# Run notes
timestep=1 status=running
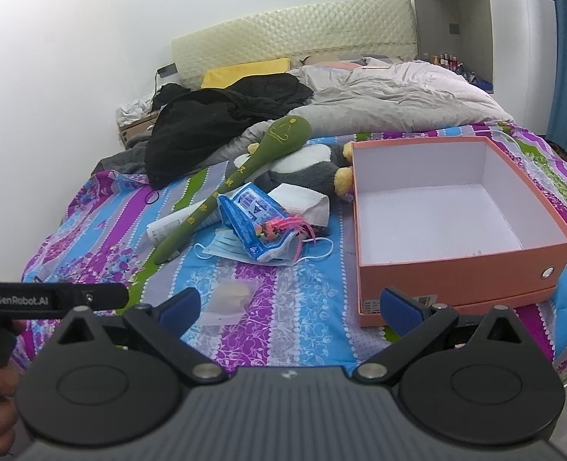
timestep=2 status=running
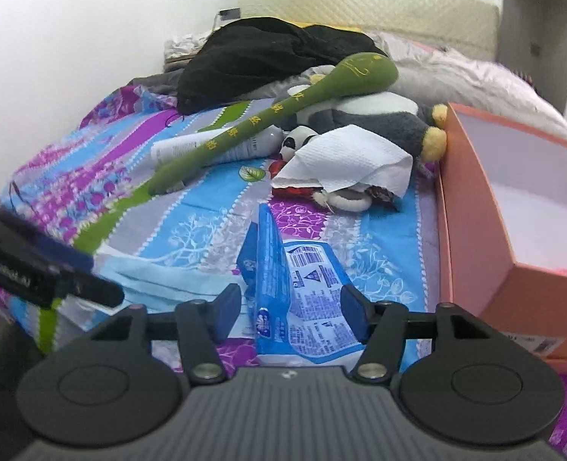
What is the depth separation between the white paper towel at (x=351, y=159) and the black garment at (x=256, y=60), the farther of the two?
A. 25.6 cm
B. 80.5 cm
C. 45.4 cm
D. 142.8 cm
A
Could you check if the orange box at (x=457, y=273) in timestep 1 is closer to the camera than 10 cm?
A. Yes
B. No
B
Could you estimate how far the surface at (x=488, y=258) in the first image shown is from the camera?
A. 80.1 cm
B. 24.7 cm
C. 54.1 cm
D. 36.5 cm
B
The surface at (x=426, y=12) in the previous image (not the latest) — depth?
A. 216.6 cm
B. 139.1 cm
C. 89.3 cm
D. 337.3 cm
B
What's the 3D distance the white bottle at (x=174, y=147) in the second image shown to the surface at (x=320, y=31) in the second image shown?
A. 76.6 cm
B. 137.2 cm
A
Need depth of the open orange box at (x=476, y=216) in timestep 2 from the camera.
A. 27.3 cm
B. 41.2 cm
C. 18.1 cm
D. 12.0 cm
C
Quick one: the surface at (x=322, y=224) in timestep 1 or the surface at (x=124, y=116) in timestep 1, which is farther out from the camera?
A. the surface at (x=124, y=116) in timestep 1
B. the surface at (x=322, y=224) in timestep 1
A
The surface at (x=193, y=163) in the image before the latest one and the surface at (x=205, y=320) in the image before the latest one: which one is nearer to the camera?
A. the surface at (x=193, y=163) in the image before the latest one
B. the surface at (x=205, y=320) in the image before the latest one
B
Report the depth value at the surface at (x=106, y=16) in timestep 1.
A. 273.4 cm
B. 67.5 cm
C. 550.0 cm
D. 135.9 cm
D
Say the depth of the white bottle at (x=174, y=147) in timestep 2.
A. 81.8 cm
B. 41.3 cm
B
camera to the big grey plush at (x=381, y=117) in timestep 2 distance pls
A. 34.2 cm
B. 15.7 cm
A
